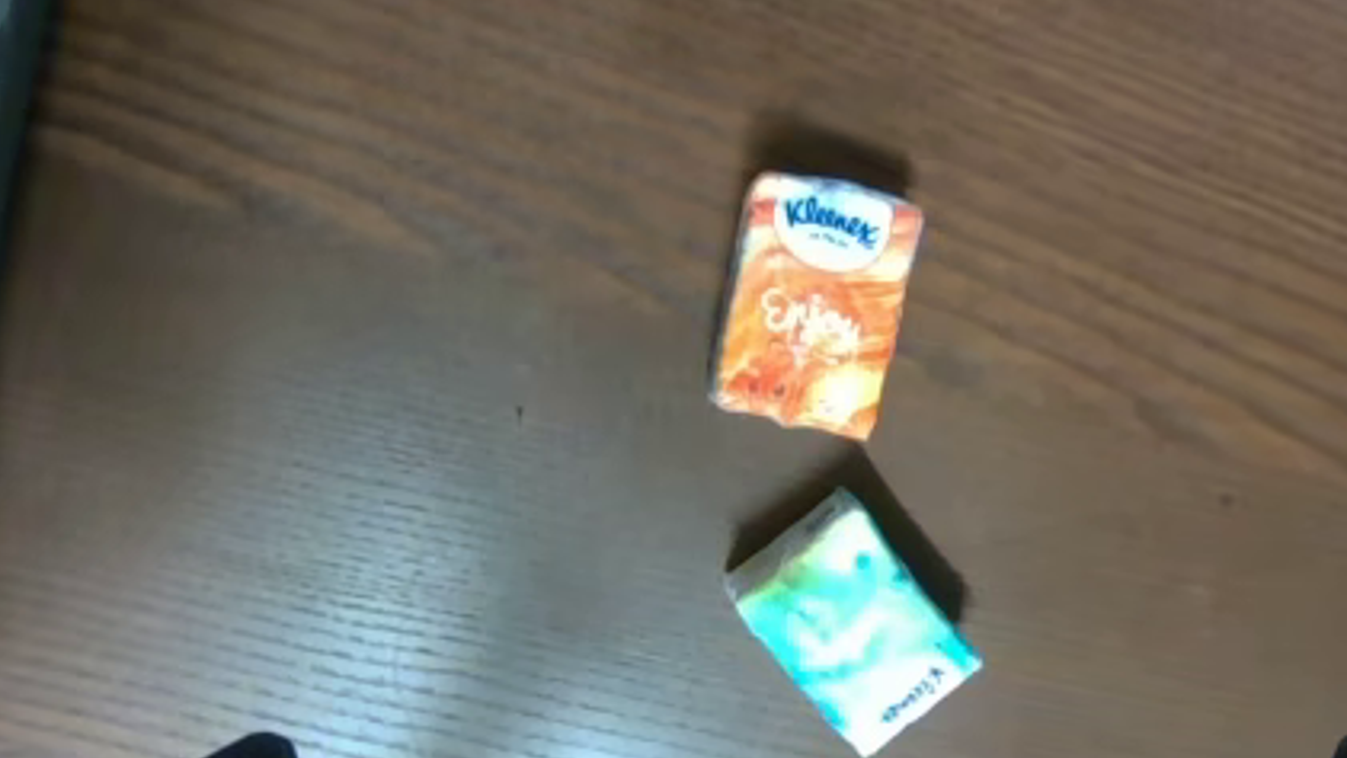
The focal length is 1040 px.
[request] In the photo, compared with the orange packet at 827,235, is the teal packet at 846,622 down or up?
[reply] Down
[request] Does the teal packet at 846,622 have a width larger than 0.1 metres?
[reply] No
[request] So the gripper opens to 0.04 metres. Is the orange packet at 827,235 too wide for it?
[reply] Yes
